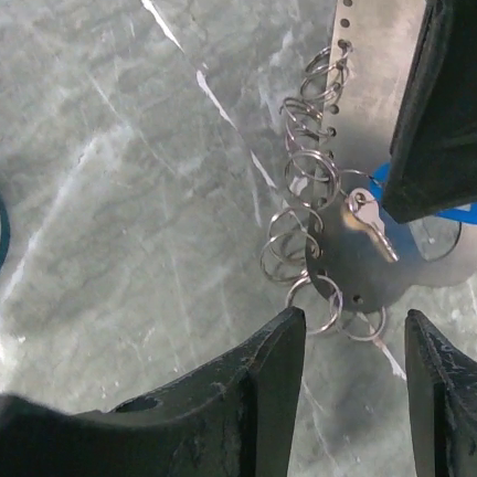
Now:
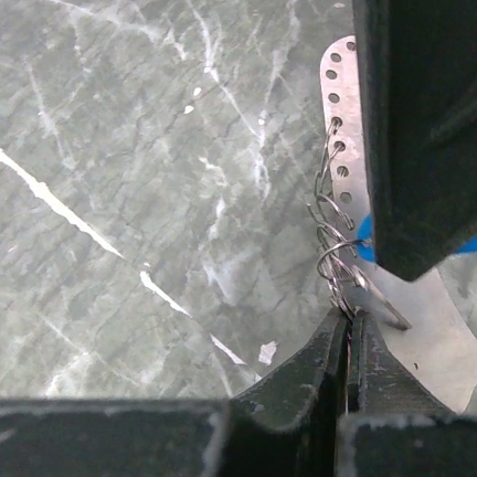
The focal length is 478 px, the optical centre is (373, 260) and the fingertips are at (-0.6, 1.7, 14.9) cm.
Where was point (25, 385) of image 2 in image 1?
[63, 136]
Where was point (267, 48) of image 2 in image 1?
out of view
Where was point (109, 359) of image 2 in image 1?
[151, 141]
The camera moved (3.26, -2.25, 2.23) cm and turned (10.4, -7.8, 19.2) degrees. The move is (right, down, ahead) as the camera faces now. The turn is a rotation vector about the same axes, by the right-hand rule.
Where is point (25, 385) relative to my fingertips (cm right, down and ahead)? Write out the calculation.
Same point in image 1: (63, 136)
Lens distortion: small
Corrected for the turn = (63, 136) rotated by (-10.4, 7.8, -19.2) degrees = (143, 318)
Shift in x = 143 - 25 = 118 px
Pixels from centre = 143 - 373 = -230 px
Depth = (focal length * move right - pixels from centre * move ahead) / shift = (478 * 3.26 - (-230) * 2.23) / 118 = (1558.28 - (-512.9)) / 118 = 2071.18 / 118 = 17.6 cm
Right of the camera ≈ -13.0 cm
Down from the camera ≈ 4.7 cm
Offset = (right, down, depth) - fingertips = (-13.0, 4.7, 17.6) - (-0.6, 1.7, 14.9) = (-12.4, 3.0, 2.7) cm
Between the fingers? no
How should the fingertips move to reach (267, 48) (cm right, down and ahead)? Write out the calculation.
Same point in image 1: out of view, so can't triangulate
Estimated depth ≈ 23.2 cm
Right of the camera = (x - centre x) * depth / focal length = (267 - 373) * 23.2 / 478 = -5.1 cm
Down from the camera = (y - centre y) * depth / focal length = (48 - 260) * 23.2 / 478 = -10.3 cm
Offset = (right, down, depth) - fingertips = (-5.1, -10.3, 23.2) - (-0.6, 1.7, 14.9) = (-4.5, -12.0, 8.3) cm
Between the fingers? no
